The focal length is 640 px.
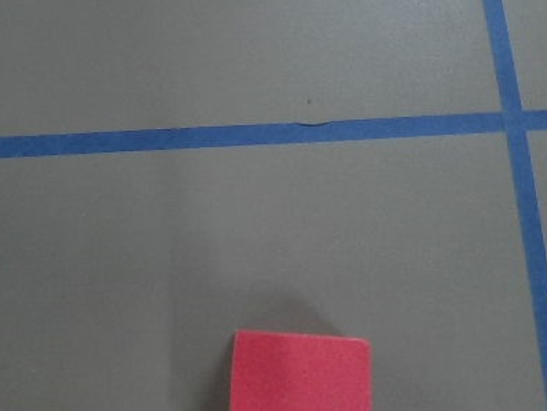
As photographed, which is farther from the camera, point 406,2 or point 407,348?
point 406,2

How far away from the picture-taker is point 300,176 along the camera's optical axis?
29.6 centimetres

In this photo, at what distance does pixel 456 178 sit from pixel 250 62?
11.1 cm

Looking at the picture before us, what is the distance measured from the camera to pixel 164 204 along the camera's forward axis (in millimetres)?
289

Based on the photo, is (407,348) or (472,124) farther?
(472,124)

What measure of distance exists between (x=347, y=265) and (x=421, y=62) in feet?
0.348

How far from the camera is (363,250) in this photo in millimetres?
292

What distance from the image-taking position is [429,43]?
31.3cm

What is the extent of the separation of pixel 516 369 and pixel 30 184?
0.760 feet

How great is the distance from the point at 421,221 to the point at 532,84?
89mm

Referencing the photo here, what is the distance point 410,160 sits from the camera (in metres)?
0.302

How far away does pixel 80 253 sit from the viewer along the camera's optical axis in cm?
28.3

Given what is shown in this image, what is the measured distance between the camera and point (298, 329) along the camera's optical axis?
284 mm

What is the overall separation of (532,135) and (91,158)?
20.8cm

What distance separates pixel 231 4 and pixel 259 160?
80 mm

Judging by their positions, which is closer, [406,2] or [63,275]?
[63,275]

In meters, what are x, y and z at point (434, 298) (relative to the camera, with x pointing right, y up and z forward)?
(0.072, -0.042, 0.291)

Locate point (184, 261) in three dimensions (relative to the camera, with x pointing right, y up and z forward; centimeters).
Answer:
(-4.0, -2.5, 28.5)

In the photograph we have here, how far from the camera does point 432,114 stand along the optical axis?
30.6 cm

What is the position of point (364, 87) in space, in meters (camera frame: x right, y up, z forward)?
(0.044, 0.057, 0.306)

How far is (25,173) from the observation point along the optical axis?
0.288m
